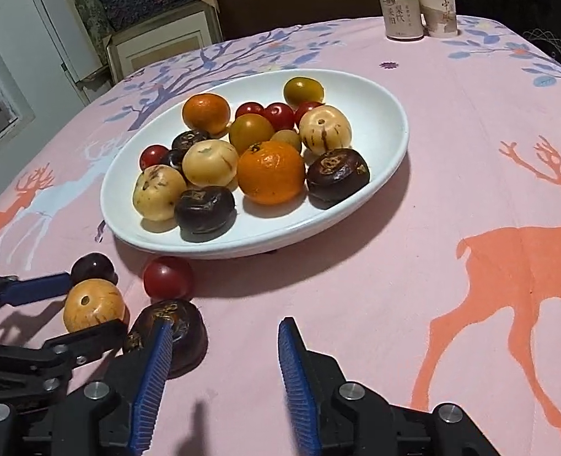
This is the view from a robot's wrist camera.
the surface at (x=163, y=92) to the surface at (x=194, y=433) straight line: 527 mm
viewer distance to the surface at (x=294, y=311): 181 mm
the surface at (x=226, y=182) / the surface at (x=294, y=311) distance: 116 mm
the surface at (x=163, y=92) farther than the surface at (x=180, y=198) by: 292 mm
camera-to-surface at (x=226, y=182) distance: 251 mm
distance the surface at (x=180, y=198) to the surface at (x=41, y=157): 422 mm
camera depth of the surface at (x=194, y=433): 139 mm
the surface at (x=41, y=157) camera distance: 465 mm
